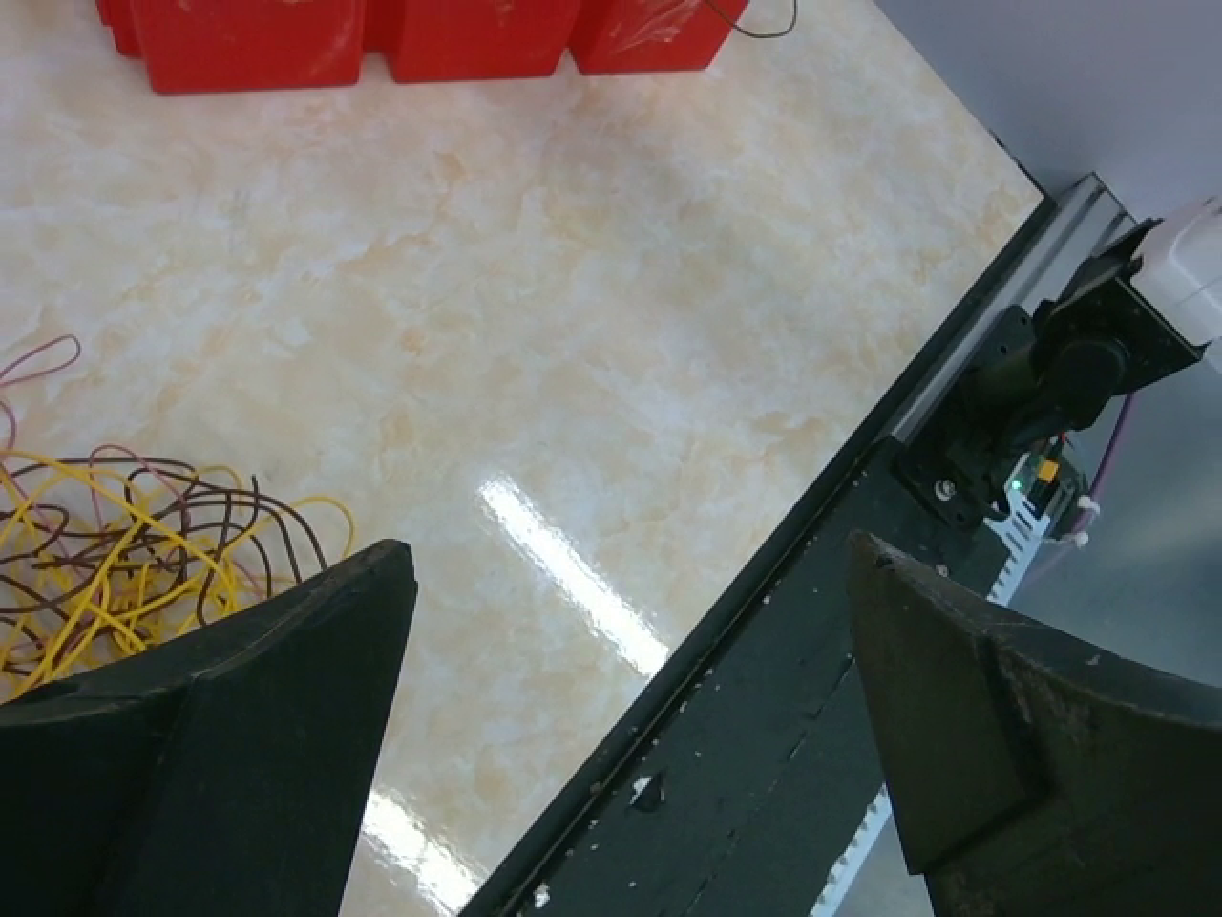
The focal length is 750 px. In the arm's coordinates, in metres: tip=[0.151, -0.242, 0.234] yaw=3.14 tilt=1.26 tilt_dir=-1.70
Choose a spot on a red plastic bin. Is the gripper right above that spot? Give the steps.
Red plastic bin: pixel (621, 37)
Where the gripper would land: (449, 662)
Gap right in the picture: about 0.064 m
Gap up in the picture: about 0.367 m
Picture right, in the arm's axes = (cos(yaw), sin(yaw)) = (cos(3.14), sin(3.14)) = (-1.000, 0.002)
Picture up, in the arm's axes = (-sin(yaw), cos(yaw)) = (-0.002, -1.000)
Move = gap right * picture right + gap up * picture up = 0.064 * (-1.000, 0.002) + 0.367 * (-0.002, -1.000) = (-0.065, -0.367) m
New position = tip + move = (0.151, -0.242) + (-0.065, -0.367) = (0.086, -0.609) m
Distance to move = sqrt((-0.065)^2 + (-0.367)^2) = 0.373 m
Lined up (within 0.02 m)? 0.373 >= 0.02, so no
